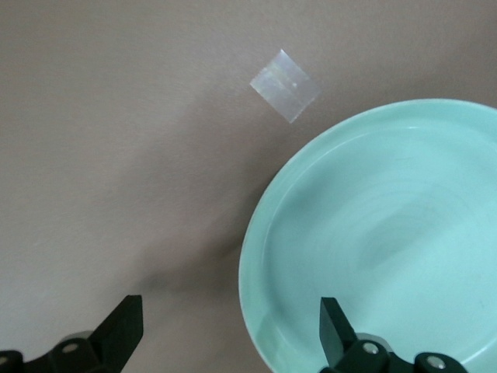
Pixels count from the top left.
Which side of the fingers is the plate at (377,221) on, and how far over? [centimetres] Answer: 8.1 right
How far forward along the gripper's axis does the plate at (377,221) sit relative to the gripper's fingertips? [centimetres] Just the number. Answer: 0.8
I'm the arm. In my wrist camera, how far is the plate at (377,221) above or below where I'm pointing? [centimetres] Answer: 4.4 up
